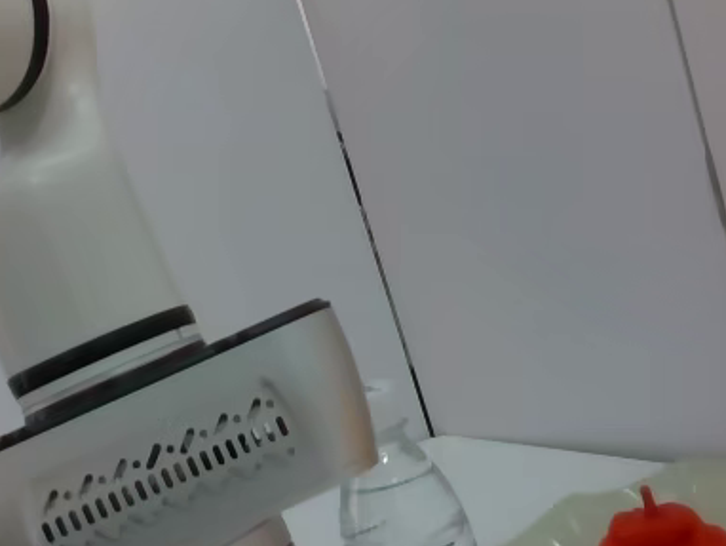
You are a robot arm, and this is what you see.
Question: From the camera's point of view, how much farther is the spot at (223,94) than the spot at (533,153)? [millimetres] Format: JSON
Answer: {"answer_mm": 146}

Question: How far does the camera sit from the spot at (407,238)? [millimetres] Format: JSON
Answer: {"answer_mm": 1031}

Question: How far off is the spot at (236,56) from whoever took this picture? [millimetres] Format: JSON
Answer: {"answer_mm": 1021}

